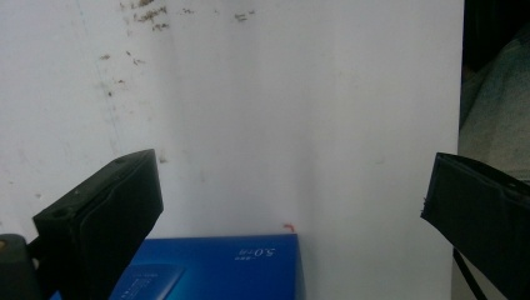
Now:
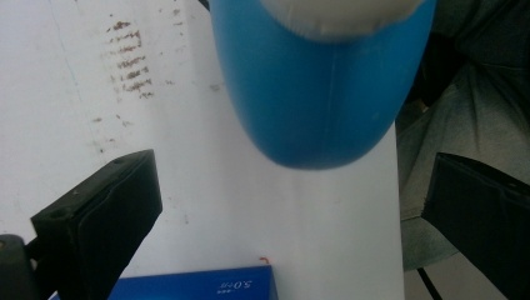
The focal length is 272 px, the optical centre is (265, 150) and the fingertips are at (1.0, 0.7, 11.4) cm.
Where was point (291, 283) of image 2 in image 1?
[318, 255]
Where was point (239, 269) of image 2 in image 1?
[261, 236]
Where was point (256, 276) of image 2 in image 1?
[280, 245]
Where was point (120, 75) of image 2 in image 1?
[131, 2]
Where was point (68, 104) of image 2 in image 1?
[73, 38]
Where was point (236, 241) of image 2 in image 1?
[258, 205]
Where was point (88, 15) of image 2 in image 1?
out of view
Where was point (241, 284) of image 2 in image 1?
[263, 251]
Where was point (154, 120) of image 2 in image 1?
[168, 58]
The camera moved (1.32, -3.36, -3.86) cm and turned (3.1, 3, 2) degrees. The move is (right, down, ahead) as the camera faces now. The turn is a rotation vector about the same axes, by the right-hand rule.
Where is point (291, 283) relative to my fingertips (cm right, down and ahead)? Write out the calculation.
In image 1: (318, 255)
Lens distortion: small
With the camera's turn undone = (318, 255) rotated by (-3.1, -3, -2) degrees = (308, 270)
Parallax in x = 308 − 291 = 17 px
Pixels from centre = 308 − 265 = 43 px
Depth = (focal length × move right − pixels from centre × move ahead) ÷ parallax = (272 × 1.32 − 43 × (-3.86)) ÷ 17 = (359.04 − (-165.98)) ÷ 17 = 525.02 ÷ 17 = 30.9 cm
Right of the camera = (x − centre x) × depth ÷ focal length = (291 − 265) × 30.9 ÷ 272 = 3.0 cm
Down from the camera = (y − centre y) × depth ÷ focal length = (283 − 150) × 30.9 ÷ 272 = 15.1 cm
From the fingertips = (right, down, depth) − fingertips = (3.0, 15.1, 30.9) − (1.0, 0.7, 11.4) = (2.0, 14.4, 19.5) cm
Between the fingers? no
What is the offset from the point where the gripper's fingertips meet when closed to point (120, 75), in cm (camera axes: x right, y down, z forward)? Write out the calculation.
In image 1: (131, 2)
Lens distortion: small
With the camera's turn undone = (131, 2) rotated by (-3.1, -3, -2) degrees = (112, 22)
Parallax in y = 22 − 75 = -53 px
Pixels from centre = 22 − 150 = -128 px
Depth = (focal length × move down − pixels from centre × move ahead) ÷ parallax = (272 × (-3.36) − (-128) × (-3.86)) ÷ (-53) = (-913.92 − 494.08) ÷ (-53) = -1408 ÷ (-53) = 26.6 cm
Right of the camera = (x − centre x) × depth ÷ focal length = (120 − 265) × 26.6 ÷ 272 = -14.2 cm
Down from the camera = (y − centre y) × depth ÷ focal length = (75 − 150) × 26.6 ÷ 272 = -7.3 cm
From the fingertips = (right, down, depth) − fingertips = (-14.2, -7.3, 26.6) − (1.0, 0.7, 11.4) = (-15.2, -8.0, 15.2) cm
Between the fingers? no
